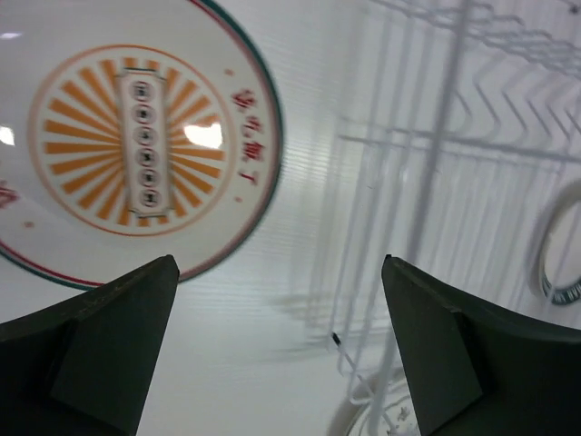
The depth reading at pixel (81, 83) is 21 cm.
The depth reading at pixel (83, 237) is 24 cm.
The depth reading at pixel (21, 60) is 20 cm.
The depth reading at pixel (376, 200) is 33 cm.
